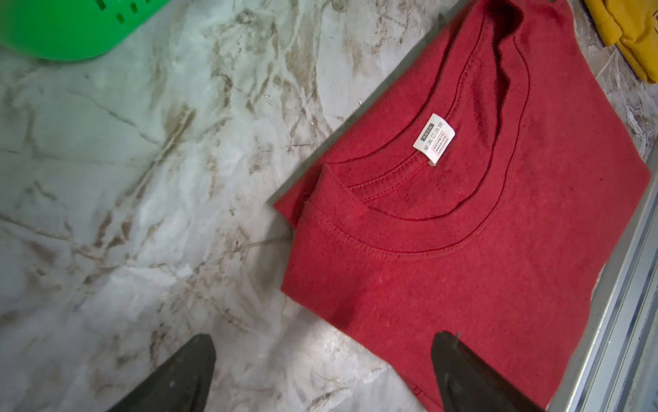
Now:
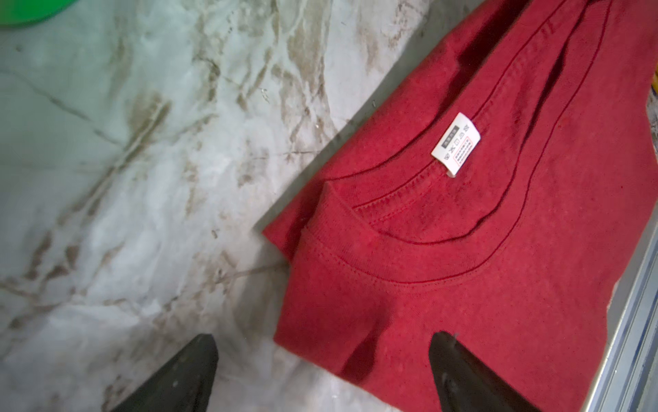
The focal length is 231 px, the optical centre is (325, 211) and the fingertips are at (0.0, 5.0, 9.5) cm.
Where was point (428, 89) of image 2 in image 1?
[409, 93]
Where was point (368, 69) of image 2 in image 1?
[354, 74]
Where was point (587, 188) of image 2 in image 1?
[566, 180]
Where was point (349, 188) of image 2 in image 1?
[344, 171]
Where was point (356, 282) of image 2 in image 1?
[349, 246]
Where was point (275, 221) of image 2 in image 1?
[282, 198]
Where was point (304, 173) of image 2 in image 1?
[304, 162]
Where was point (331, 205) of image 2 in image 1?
[328, 182]
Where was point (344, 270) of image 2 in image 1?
[339, 236]
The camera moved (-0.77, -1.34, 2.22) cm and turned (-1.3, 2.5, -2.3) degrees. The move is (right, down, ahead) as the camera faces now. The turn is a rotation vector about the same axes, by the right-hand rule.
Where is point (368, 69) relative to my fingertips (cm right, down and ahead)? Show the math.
In image 1: (354, 74)
Lens distortion: small
With the camera's turn undone = (354, 74) rotated by (1.3, -2.5, 2.3) degrees = (350, 69)
Parallax in x = 350 - 368 = -18 px
Pixels from centre = 350 - 325 = 25 px
Depth = (focal length * move right - pixels from centre * move ahead) / parallax = (231 * (-0.77) - 25 * 2.22) / (-18) = (-177.87 - 55.5) / (-18) = -233.37 / (-18) = 13.0 cm
Right of the camera: about 2.4 cm
Down from the camera: about -7.5 cm
Offset = (right, down, depth) - fingertips = (2.4, -7.5, 13.0) - (0.0, 5.0, 9.5) = (2.4, -12.5, 3.5) cm
Between the fingers? no
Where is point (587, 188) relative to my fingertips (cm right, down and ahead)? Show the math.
In image 1: (566, 180)
Lens distortion: small
With the camera's turn undone = (566, 180) rotated by (1.3, -2.5, 2.3) degrees = (548, 185)
Parallax in x = 548 - 587 = -39 px
Pixels from centre = 548 - 325 = 223 px
Depth = (focal length * move right - pixels from centre * move ahead) / parallax = (231 * (-0.77) - 223 * 2.22) / (-39) = (-177.87 - 495.06) / (-39) = -672.93 / (-39) = 17.3 cm
Right of the camera = (x - centre x) * depth / focal length = (587 - 325) * 17.3 / 231 = 19.6 cm
Down from the camera = (y - centre y) * depth / focal length = (188 - 211) * 17.3 / 231 = -1.7 cm
Offset = (right, down, depth) - fingertips = (19.6, -1.7, 17.3) - (0.0, 5.0, 9.5) = (19.6, -6.7, 7.8) cm
Between the fingers? no
